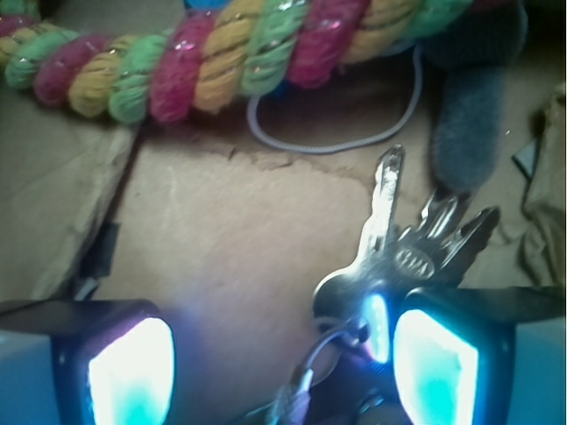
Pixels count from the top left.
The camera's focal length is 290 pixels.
Based on this photo, what's the distance between point x=200, y=282 and point x=160, y=183? I need it in centimeters. Return JSON.
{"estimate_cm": 2.7}
distance from camera to the silver keys at x=402, y=243? I need it in centimeters. Return JSON.
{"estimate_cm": 7.1}
Along the viewing direction, how far away is point x=143, y=126? I need it in centimeters. Return JSON.
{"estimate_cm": 7.5}
How far does point x=181, y=220 lie from the point of view of this shot? I need it in centimeters. Return JSON.
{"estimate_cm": 7.3}
Give the 3D distance separating the silver keys at x=402, y=243 and point x=332, y=309. I need it in centimeters. Return JSON.
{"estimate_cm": 2.4}
What is the Euclidean distance between point x=143, y=126 and point x=181, y=220? I need it in centimeters. Return JSON.
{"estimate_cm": 2.7}
Determine the distance from point x=478, y=104 to point x=421, y=250. I need it in centimeters. Return JSON.
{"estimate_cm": 3.5}
Camera distance of point x=478, y=104? I need it in centimeters. Return JSON.
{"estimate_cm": 5.7}
